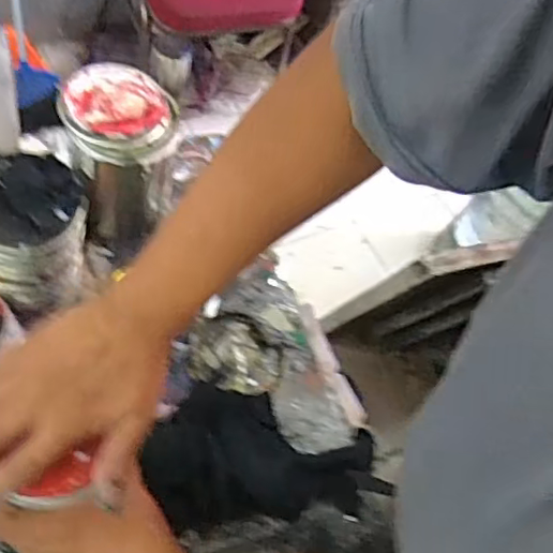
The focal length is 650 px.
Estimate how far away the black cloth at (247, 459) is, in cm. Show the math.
Edge pixels: (140, 465), (371, 435)
Physical span ≈ 22.3 cm
Apparent span = √((371 - 140)² + (465 - 435)²) = 233 px
Depth = focal length · physical span / apparent span = 650 · 22.3 / 233 = 62.2 cm
